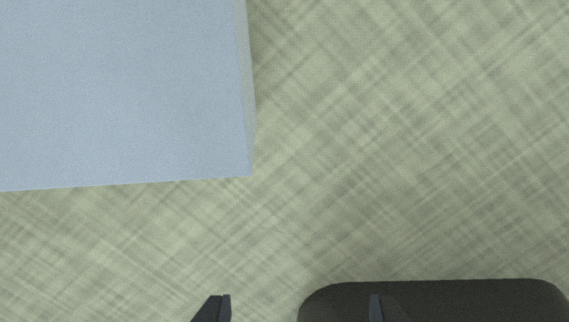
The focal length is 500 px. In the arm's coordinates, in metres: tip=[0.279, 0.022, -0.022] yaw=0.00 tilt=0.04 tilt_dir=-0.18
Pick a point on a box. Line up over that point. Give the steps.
Box: at (124, 92)
Going straight down, the gripper lands at: (293, 193)
Error right in the image ≈ -0.052 m
Error up in the image ≈ 0.067 m
Image right, in the arm's axes = (cos(yaw), sin(yaw)) = (cos(0.00), sin(0.00)) = (1.000, 0.000)
Image up, in the arm's axes = (-sin(yaw), cos(yaw)) = (0.000, 1.000)
Move = error right * image right + error up * image up = -0.052 * (1.000, 0.000) + 0.067 * (0.000, 1.000) = (-0.052, 0.067) m
Goal = tip + move = (0.279, 0.022) + (-0.052, 0.067) = (0.227, 0.089) m
Distance to move = sqrt((-0.052)^2 + 0.067^2) = 0.085 m
Lined up already (within 0.02 m)? 0.085 >= 0.02, so no
